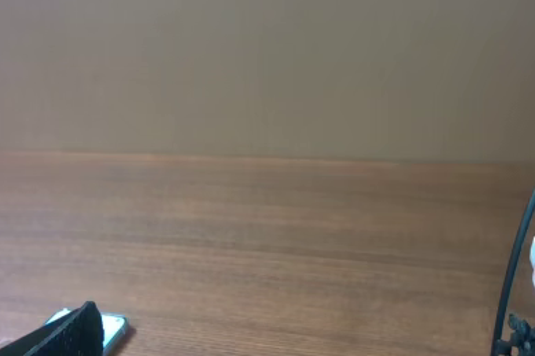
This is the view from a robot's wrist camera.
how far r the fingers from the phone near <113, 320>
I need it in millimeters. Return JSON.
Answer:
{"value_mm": 314}
